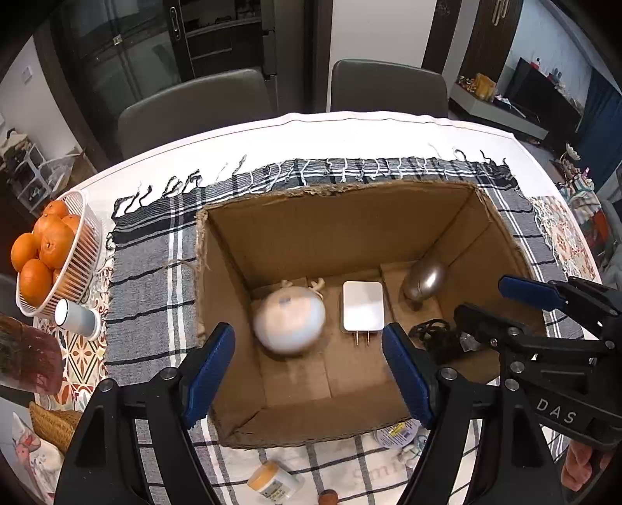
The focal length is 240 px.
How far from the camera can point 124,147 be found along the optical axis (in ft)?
1.28

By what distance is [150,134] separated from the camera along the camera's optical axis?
397mm

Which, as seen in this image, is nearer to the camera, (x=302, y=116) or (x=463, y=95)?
(x=302, y=116)

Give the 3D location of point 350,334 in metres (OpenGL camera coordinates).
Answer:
(0.045, -0.076, -0.250)

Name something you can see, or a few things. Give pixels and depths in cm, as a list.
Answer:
- brown cardboard box (349,232): 20.1 cm

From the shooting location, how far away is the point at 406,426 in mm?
194

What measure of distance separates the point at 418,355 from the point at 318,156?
1.229 ft

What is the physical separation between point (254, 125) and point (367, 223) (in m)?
0.39

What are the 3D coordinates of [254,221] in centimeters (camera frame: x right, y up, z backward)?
(-3.8, 3.0, -16.2)

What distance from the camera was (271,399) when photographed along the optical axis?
21.7 centimetres

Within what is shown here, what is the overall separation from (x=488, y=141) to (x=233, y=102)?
0.68 meters

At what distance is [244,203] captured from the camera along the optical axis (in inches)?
5.82

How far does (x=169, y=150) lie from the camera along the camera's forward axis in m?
0.41

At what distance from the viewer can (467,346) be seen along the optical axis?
0.17 meters

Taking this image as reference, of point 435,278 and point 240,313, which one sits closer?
point 240,313

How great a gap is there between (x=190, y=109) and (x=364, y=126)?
0.38 metres

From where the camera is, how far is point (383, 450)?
19.7 centimetres

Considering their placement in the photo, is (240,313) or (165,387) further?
(240,313)
